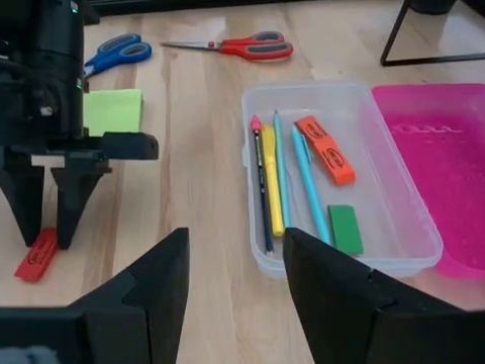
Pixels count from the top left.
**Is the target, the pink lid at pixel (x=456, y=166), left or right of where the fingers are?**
Right.

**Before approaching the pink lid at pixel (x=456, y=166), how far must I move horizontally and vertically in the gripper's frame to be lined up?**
Right by 9.4 in / down by 1.6 in.

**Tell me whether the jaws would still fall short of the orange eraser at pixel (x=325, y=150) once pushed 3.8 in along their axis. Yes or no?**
Yes.

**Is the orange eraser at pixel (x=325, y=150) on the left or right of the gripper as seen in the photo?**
Right.

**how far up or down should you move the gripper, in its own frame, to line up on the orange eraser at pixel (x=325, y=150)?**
Down by 1.1 in.

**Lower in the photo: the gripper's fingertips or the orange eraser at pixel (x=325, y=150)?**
The gripper's fingertips.

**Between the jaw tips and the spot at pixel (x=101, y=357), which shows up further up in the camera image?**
The jaw tips.

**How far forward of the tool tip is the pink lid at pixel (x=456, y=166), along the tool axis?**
~8.3 in.

